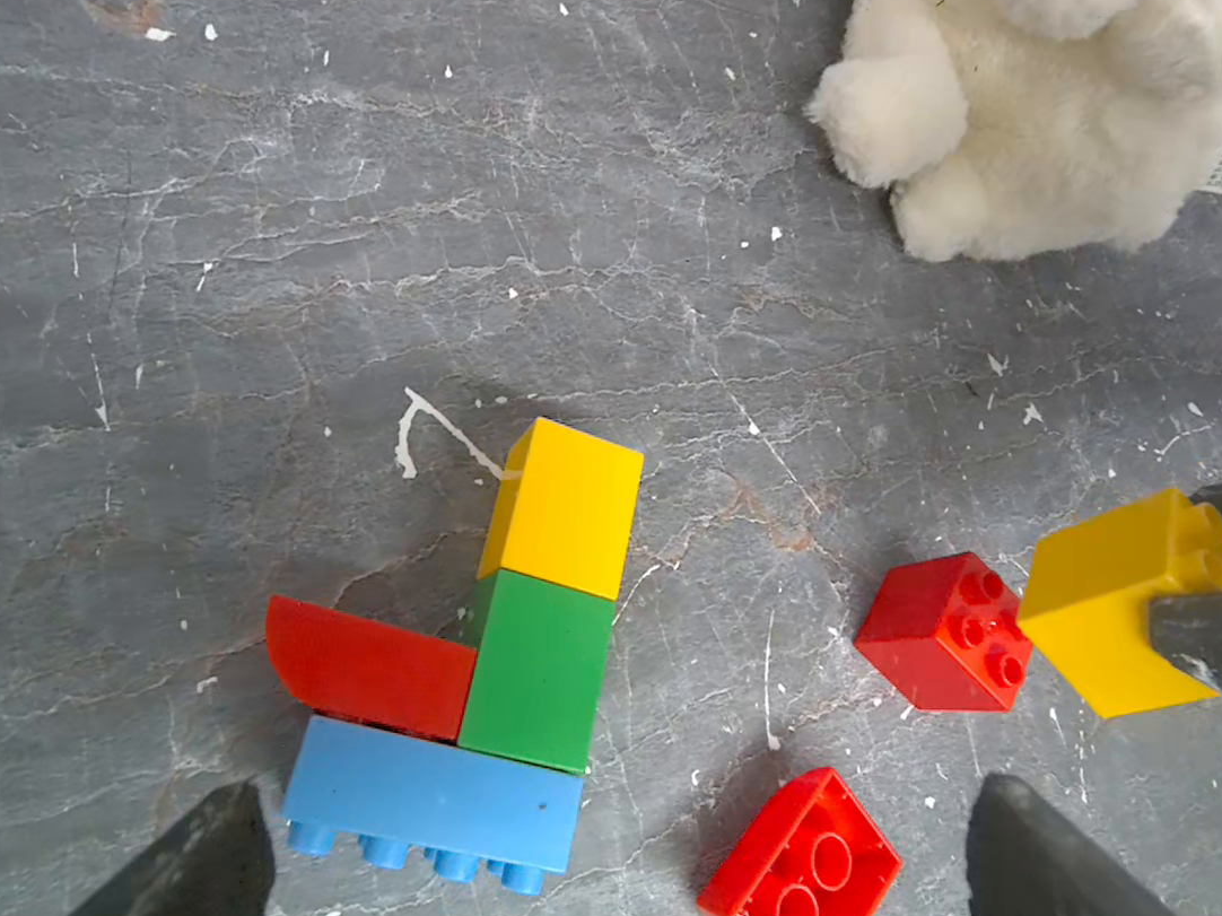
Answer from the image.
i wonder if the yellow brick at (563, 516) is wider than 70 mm No.
